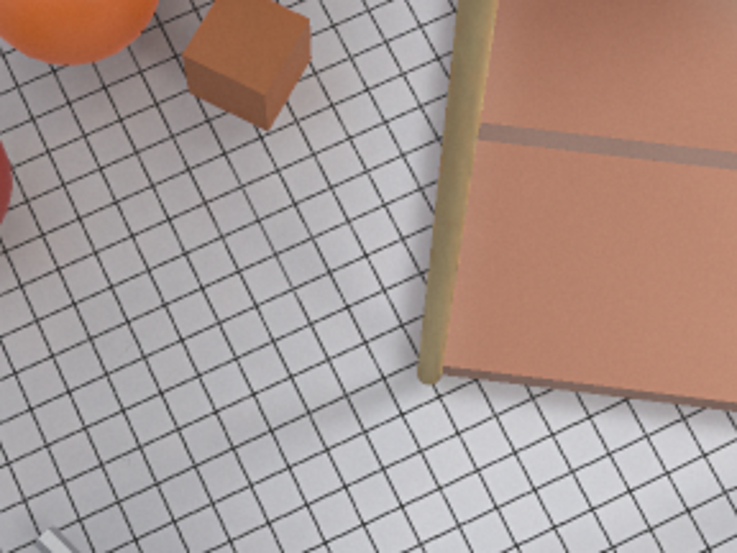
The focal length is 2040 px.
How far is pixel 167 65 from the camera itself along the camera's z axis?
798mm

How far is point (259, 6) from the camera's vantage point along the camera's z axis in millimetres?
768

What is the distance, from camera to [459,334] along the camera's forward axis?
751 mm

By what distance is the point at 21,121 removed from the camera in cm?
79.0

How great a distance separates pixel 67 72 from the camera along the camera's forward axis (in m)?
0.80

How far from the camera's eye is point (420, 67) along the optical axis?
0.80 metres

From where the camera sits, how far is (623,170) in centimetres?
77.3

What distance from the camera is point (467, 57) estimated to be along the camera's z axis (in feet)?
1.60
